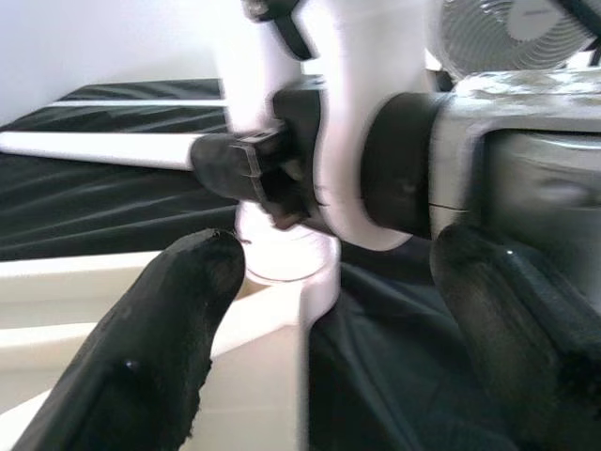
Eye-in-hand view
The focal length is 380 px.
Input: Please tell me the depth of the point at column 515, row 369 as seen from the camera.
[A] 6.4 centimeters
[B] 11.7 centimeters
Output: [A] 6.4 centimeters
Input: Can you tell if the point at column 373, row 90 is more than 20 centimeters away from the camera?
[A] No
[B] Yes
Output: [A] No
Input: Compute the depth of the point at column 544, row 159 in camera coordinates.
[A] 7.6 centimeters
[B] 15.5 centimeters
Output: [A] 7.6 centimeters
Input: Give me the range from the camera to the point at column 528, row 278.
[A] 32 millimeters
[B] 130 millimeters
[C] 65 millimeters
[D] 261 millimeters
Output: [C] 65 millimeters
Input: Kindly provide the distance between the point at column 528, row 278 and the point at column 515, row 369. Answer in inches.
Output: 0.6 inches
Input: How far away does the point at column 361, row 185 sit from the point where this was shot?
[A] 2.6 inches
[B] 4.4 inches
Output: [B] 4.4 inches
